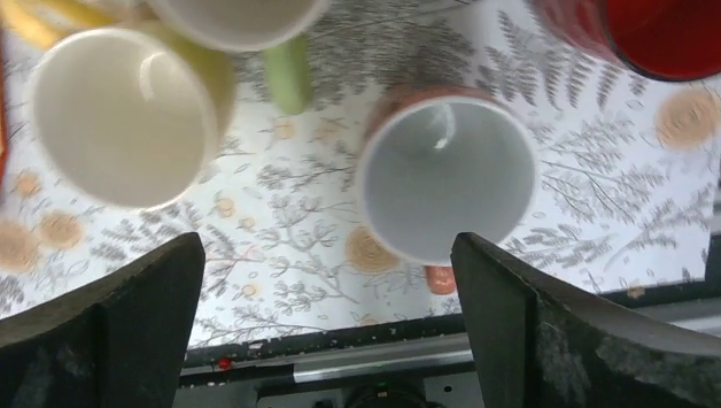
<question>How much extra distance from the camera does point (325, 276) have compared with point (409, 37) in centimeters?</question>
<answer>6.6 cm.</answer>
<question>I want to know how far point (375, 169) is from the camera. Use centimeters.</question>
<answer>24.3 cm.</answer>
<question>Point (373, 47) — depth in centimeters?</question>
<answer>29.3 cm.</answer>
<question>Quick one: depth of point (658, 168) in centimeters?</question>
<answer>33.3 cm.</answer>
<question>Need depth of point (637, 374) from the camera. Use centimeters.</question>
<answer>6.4 cm.</answer>
